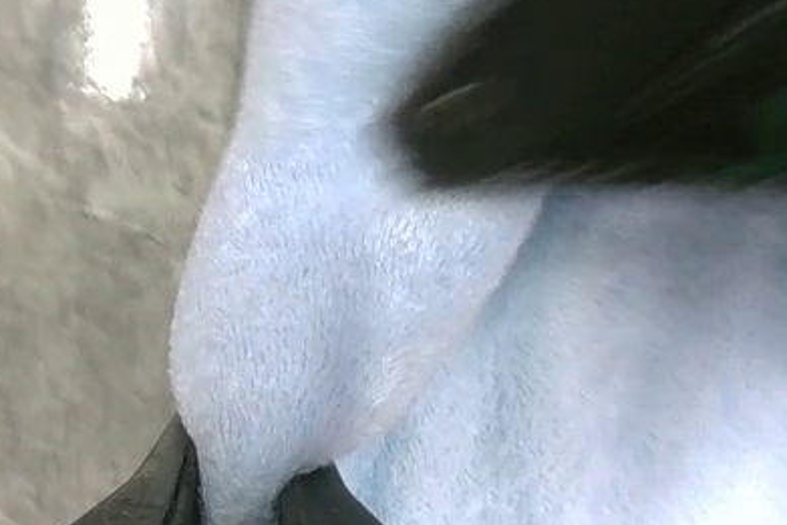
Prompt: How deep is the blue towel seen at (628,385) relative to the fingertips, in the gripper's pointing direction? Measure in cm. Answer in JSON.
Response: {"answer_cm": 1.3}

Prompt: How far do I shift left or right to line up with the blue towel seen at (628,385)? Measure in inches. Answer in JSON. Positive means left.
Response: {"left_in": -3.0}

